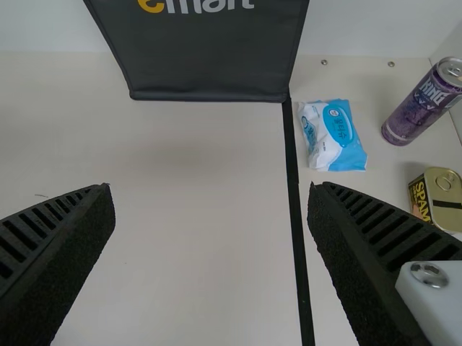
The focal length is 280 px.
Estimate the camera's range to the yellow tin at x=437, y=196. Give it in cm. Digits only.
41.6

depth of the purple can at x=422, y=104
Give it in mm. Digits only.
412

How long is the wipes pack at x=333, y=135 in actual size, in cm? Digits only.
12.0

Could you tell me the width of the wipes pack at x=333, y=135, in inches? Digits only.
3.3

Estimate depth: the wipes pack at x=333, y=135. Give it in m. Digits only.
0.443

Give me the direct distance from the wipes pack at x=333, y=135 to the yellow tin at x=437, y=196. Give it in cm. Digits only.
17.4

